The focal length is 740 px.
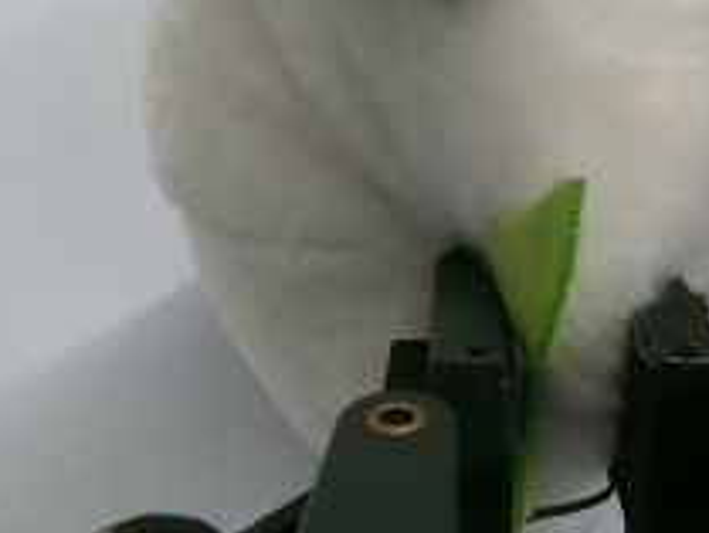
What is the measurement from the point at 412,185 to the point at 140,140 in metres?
0.142

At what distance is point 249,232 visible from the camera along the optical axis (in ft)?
0.362

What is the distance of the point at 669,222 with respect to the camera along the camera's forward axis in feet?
0.267

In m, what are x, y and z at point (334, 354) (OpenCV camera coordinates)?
(-0.003, 0.015, 0.127)

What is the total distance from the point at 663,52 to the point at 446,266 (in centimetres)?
4.2

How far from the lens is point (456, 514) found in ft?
0.197

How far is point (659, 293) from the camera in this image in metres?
0.086

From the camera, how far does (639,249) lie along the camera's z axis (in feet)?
0.268

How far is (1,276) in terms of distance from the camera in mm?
178

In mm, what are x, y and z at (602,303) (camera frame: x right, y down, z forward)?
(29, 4, 83)

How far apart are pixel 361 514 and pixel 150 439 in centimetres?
11.6

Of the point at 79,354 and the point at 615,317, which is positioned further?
the point at 79,354

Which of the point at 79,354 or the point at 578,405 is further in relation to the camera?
the point at 79,354

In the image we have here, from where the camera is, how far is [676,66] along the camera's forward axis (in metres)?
0.096

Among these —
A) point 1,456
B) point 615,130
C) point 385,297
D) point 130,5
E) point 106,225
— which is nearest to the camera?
point 615,130

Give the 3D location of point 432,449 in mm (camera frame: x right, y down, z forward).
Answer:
(7, 17, 67)

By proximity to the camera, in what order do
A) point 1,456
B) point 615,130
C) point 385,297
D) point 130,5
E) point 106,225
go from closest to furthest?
point 615,130 → point 385,297 → point 1,456 → point 106,225 → point 130,5

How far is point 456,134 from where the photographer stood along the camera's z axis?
8.5 cm

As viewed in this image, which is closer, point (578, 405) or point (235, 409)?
point (578, 405)

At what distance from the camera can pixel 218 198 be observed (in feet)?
0.349

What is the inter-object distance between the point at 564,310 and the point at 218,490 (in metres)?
0.105

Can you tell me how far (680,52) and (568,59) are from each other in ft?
0.052
